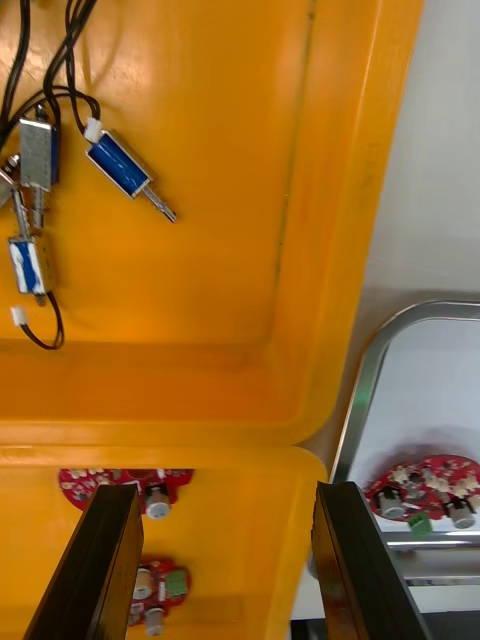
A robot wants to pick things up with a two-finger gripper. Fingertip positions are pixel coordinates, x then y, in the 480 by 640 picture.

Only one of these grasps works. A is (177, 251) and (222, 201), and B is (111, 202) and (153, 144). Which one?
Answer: B

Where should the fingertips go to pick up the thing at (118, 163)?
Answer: [[105, 200], [160, 148]]

